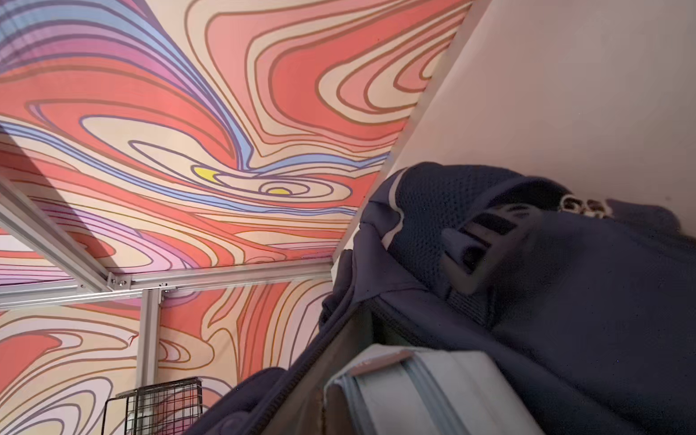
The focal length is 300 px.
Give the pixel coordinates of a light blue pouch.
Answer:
(425, 431)

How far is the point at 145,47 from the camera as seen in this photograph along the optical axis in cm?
25.0

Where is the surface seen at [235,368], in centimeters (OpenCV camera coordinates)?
(-22.6, 28.2, 57.5)

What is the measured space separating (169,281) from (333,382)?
0.624 metres

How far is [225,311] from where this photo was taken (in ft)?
2.023

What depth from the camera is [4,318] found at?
1.652ft

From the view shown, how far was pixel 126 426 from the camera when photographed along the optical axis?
1.520 feet

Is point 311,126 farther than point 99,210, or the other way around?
point 99,210

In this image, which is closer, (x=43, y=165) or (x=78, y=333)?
(x=43, y=165)

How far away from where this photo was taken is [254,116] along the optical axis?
332 millimetres

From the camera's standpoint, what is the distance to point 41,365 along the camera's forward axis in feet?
1.602

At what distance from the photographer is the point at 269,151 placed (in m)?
0.383

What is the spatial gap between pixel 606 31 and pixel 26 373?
2.749 feet

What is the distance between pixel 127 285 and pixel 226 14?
54.1 centimetres

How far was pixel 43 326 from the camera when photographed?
515 mm

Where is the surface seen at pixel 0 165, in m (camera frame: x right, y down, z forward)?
(-0.390, -0.056, 0.310)

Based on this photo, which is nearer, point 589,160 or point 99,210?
point 589,160

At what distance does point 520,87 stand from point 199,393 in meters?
0.570
